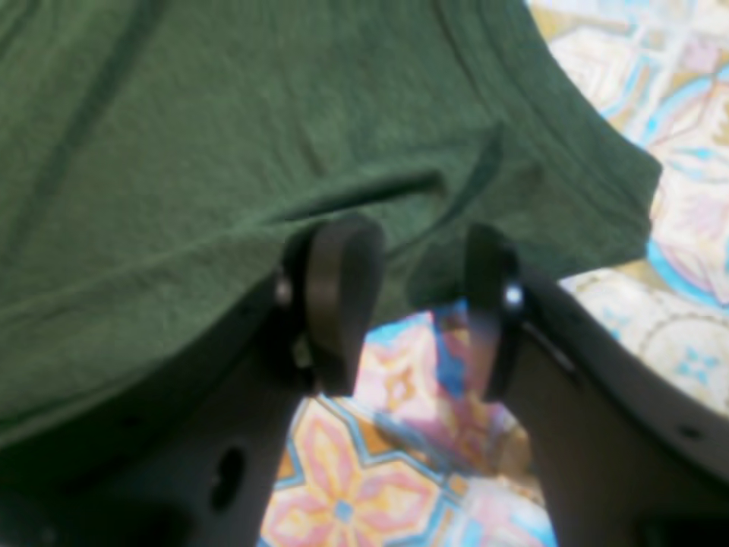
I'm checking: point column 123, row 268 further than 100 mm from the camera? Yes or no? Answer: yes
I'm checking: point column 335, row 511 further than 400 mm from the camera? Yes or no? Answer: no
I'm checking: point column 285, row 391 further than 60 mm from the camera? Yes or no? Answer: yes
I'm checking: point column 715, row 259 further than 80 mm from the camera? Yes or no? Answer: yes
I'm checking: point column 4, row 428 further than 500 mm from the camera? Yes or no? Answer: no
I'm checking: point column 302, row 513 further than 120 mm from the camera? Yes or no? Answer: yes
